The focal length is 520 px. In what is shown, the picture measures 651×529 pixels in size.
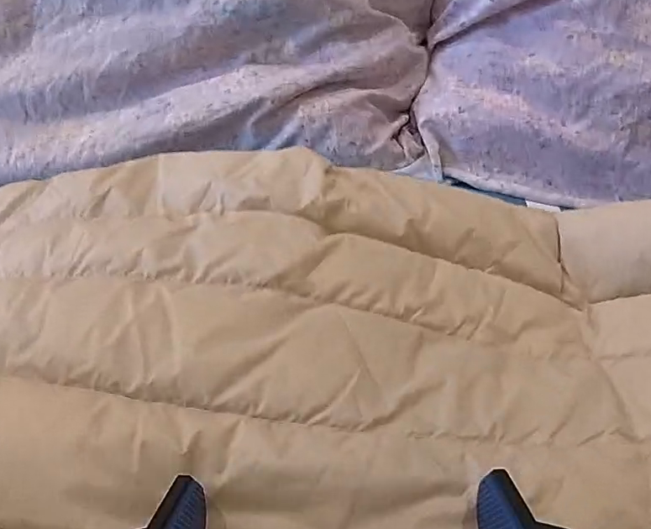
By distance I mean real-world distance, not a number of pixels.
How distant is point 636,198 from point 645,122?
65mm

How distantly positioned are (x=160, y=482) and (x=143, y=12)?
1.372 feet

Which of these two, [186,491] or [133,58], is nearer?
[186,491]

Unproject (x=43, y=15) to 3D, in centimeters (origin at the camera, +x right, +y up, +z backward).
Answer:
(-27.5, 25.8, -41.5)

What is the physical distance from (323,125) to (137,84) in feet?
0.564

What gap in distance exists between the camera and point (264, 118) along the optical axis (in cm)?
40.4

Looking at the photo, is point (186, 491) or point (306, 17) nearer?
point (186, 491)

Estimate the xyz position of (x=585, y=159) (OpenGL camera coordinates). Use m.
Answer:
(0.203, 0.090, -0.368)

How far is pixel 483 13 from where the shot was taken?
0.373m

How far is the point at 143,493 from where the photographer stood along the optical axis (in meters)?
0.109

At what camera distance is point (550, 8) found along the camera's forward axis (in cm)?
34.7

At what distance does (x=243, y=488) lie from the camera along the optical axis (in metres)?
0.113

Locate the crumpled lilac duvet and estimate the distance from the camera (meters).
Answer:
[259, 15], 0.387 meters

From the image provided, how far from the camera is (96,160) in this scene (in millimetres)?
417

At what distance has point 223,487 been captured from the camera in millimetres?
113

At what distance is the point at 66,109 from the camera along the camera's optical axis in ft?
1.408

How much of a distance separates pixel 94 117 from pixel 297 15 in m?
0.201

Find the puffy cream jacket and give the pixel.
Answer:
(259, 393)
